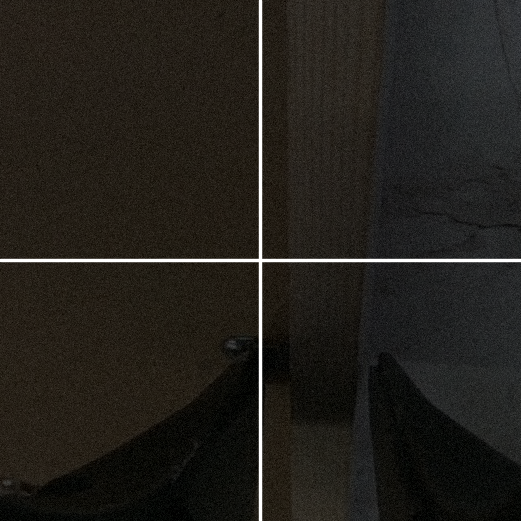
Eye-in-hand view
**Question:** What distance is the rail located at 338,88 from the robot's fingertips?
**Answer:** 0.067 m

